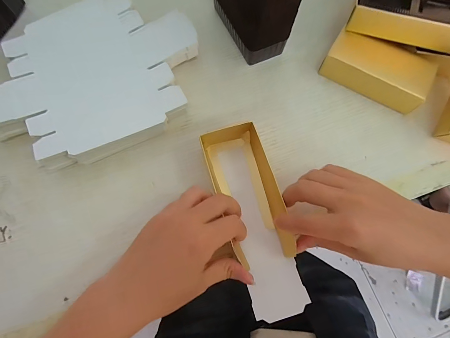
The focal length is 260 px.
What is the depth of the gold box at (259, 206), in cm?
25.8
